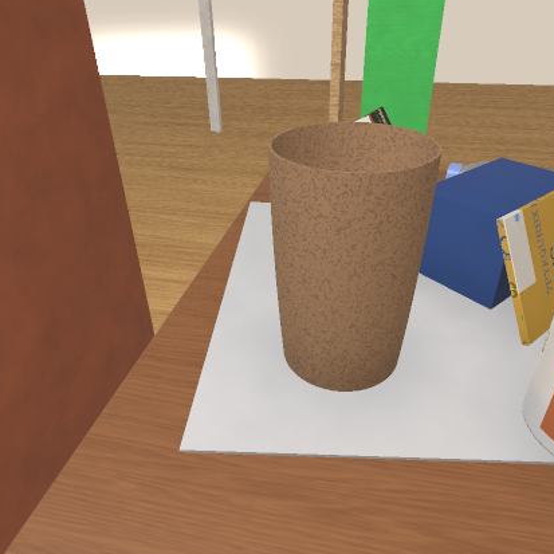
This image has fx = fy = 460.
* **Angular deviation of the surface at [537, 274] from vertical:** 26 degrees
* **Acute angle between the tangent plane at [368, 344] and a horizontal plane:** 87 degrees
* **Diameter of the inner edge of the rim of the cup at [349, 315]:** 3.3 inches
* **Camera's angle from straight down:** 57 degrees
